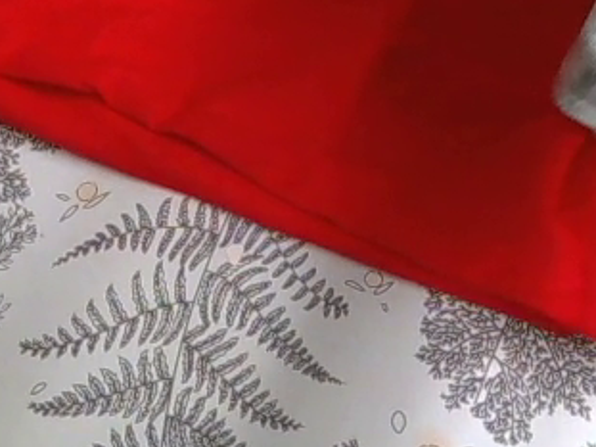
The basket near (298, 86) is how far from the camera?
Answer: basket not found
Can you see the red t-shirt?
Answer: yes
